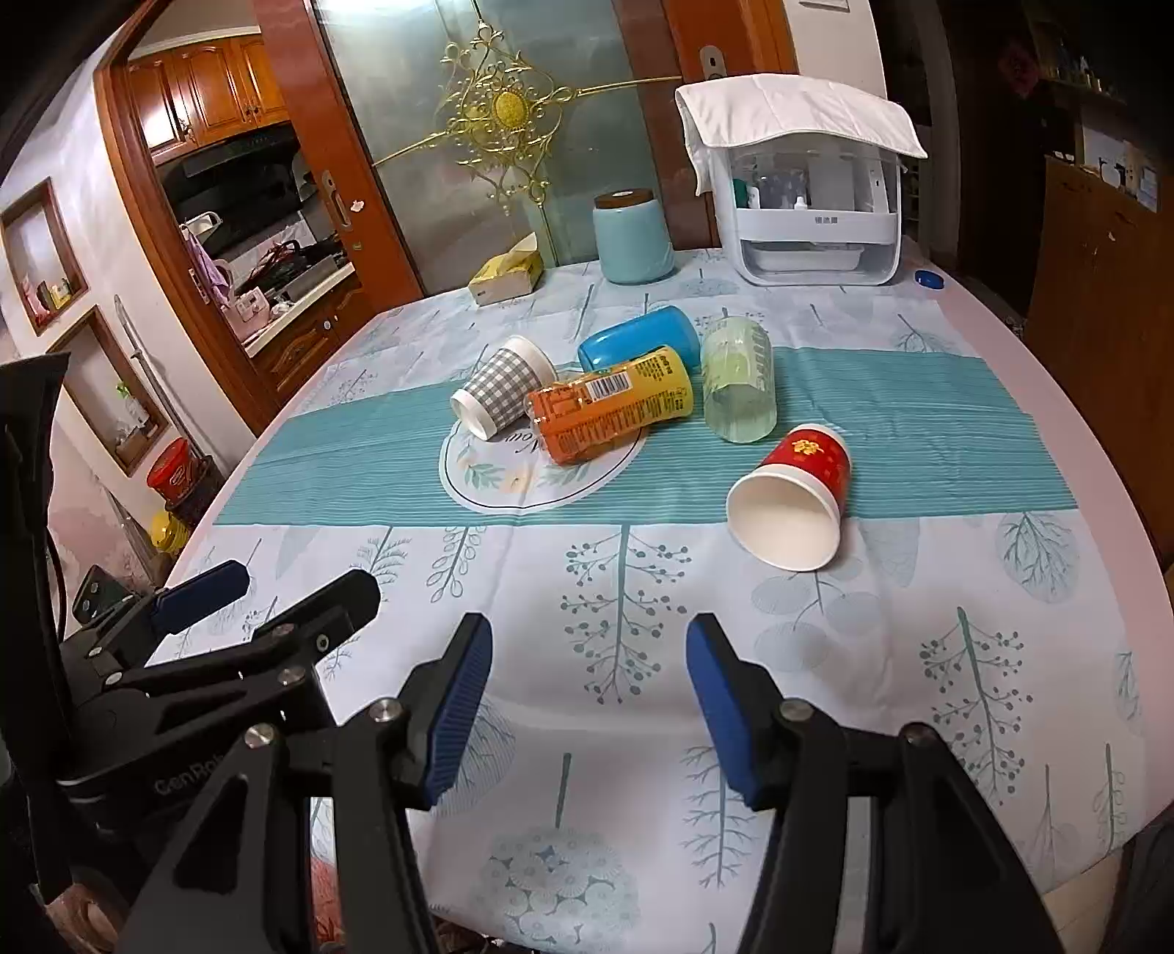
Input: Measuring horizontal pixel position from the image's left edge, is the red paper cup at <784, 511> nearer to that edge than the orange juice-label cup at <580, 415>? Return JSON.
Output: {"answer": "no"}
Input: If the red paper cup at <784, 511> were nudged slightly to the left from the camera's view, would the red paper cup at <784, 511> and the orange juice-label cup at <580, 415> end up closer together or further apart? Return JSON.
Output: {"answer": "closer together"}
